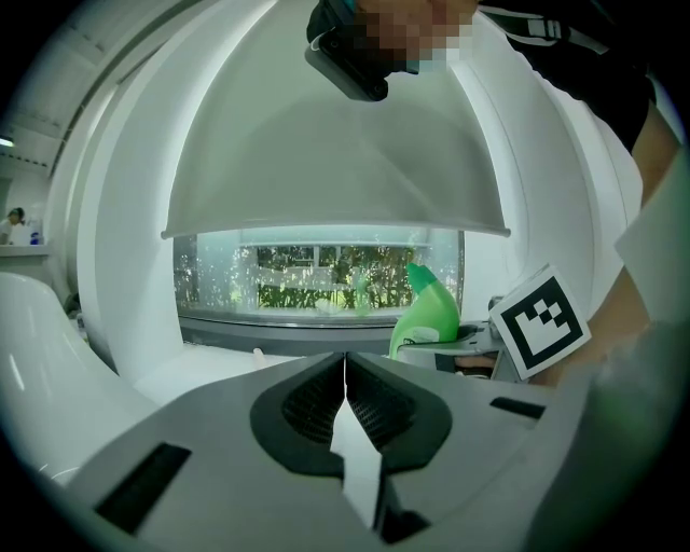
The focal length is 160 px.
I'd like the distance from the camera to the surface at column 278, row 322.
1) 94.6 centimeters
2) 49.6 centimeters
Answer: 2
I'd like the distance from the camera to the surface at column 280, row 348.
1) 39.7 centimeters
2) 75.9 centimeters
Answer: 1
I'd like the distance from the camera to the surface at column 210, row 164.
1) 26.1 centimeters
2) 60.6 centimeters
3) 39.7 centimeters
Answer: 1
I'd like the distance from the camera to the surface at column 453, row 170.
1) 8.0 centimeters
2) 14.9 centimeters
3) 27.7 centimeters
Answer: 3
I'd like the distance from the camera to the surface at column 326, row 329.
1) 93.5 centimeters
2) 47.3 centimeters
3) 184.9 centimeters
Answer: 2
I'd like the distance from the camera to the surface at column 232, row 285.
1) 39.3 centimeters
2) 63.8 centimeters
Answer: 2
